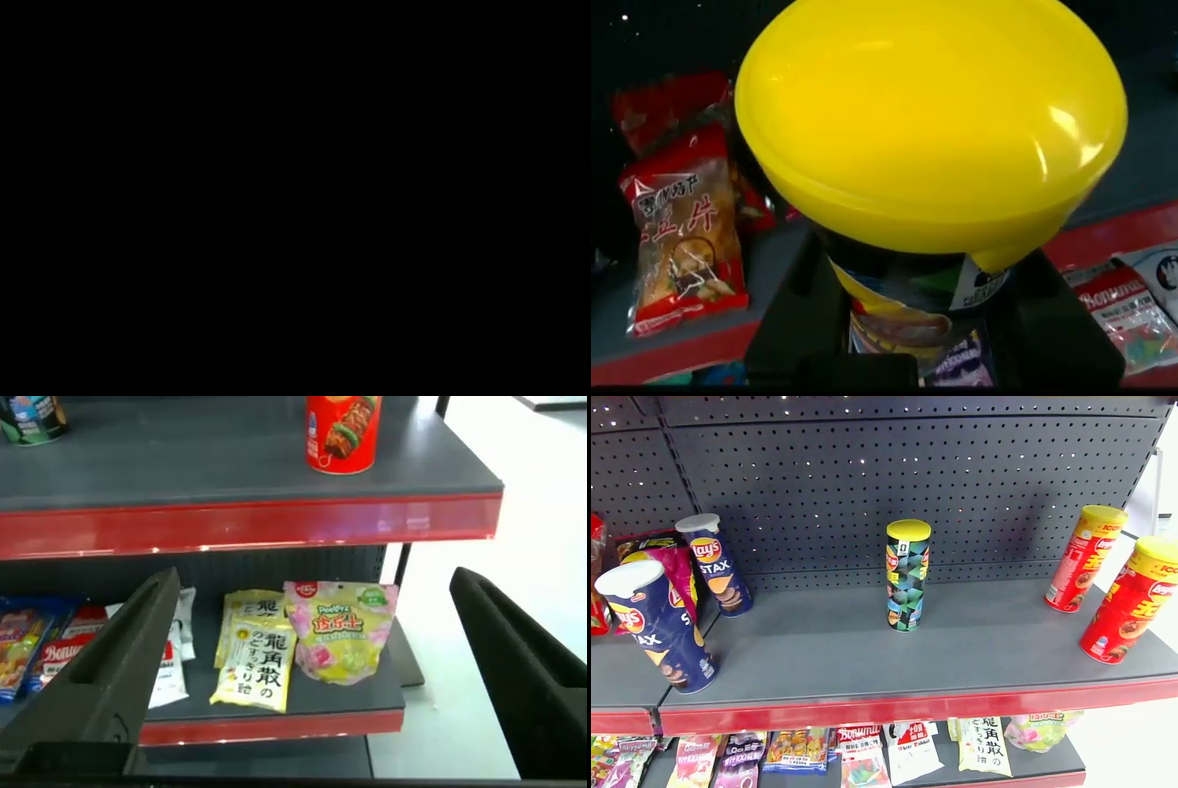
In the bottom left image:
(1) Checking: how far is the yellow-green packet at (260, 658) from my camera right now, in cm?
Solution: 66.1 cm.
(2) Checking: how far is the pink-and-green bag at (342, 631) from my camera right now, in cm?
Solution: 58.3 cm.
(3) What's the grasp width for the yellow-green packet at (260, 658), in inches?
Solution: 4.7 in.
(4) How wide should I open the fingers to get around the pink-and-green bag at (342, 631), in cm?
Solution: 15.2 cm.
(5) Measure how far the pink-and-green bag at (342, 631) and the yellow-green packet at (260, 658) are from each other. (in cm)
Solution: 16.9 cm.
